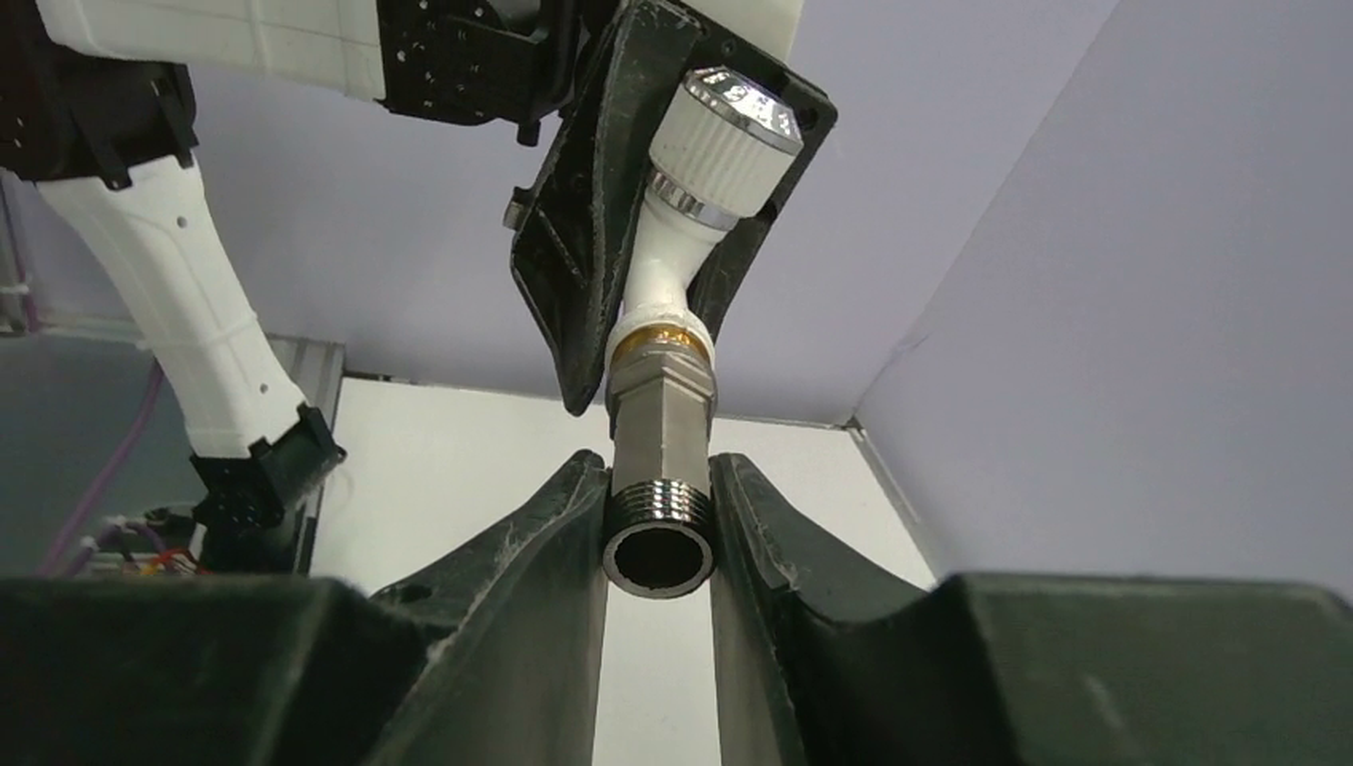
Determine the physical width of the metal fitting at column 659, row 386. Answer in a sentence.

A grasp on the metal fitting at column 659, row 386 requires a jaw opening of about 0.7 in.

